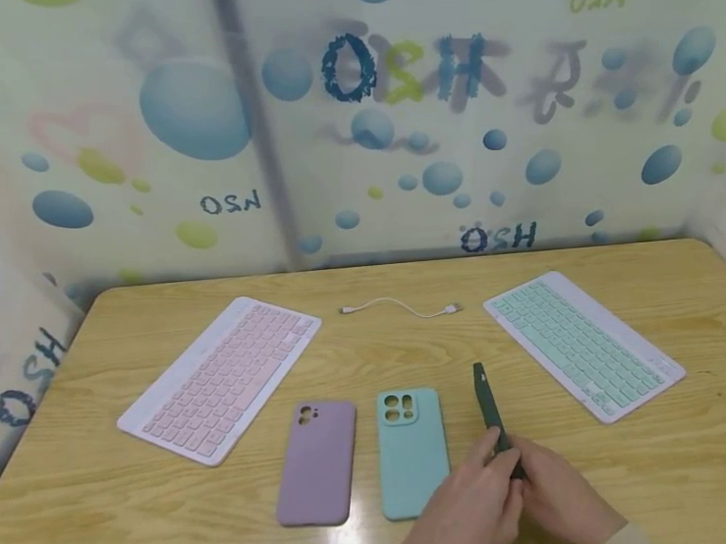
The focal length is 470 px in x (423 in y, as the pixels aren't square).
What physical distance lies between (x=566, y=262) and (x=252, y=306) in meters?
0.51

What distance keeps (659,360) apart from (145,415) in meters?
0.64

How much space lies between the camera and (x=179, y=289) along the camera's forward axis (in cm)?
76.3

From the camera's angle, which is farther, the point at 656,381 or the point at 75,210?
the point at 75,210

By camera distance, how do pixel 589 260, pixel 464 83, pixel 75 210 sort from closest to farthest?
pixel 464 83, pixel 75 210, pixel 589 260

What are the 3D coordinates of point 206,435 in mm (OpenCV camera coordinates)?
(-178, 209, 561)

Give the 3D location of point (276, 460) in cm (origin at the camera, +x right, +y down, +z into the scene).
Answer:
(-9.4, 23.1, 52.6)

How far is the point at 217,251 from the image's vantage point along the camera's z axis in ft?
2.40

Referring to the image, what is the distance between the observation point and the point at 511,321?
63.9 centimetres

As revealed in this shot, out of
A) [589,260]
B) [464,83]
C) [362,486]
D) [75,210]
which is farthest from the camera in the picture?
[589,260]

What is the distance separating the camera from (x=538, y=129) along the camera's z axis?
2.035 feet

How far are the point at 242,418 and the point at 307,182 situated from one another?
1.163 feet

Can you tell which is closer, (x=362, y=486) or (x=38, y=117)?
(x=362, y=486)

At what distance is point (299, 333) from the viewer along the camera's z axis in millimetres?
664

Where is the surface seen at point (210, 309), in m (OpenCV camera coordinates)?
(-0.221, 0.061, 0.711)

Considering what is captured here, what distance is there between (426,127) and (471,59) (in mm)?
108

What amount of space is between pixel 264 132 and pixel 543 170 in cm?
39.6

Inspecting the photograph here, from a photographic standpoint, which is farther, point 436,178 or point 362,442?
point 436,178

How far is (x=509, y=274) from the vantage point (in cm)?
73.9

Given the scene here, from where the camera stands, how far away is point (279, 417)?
0.56m

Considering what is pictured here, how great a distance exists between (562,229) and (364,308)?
361 millimetres

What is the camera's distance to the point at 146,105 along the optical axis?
22.21 inches

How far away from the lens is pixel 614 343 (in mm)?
591
